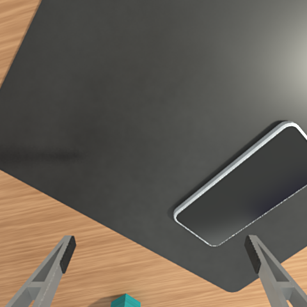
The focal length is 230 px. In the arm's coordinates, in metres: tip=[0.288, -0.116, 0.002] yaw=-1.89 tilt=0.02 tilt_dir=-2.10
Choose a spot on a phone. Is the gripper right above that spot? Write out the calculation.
Phone: pixel (252, 185)
Where the gripper would land: (157, 153)
Error right in the picture ≈ 0.091 m
Error up in the picture ≈ -0.031 m
Picture right, in the arm's axes = (cos(yaw), sin(yaw)) = (cos(-1.89), sin(-1.89)) = (-0.314, -0.949)
Picture up, in the arm's axes = (-sin(yaw), cos(yaw)) = (0.949, -0.314)
Move = error right * picture right + error up * picture up = 0.091 * (-0.314, -0.949) + (-0.031) * (0.949, -0.314) = (-0.058, -0.077) m
Target = tip + move = (0.288, -0.116) + (-0.058, -0.077) = (0.230, -0.193) m
Distance to move = sqrt((-0.058)^2 + (-0.077)^2) = 0.096 m
Lined up (within 0.02 m)? 0.096 >= 0.02, so no
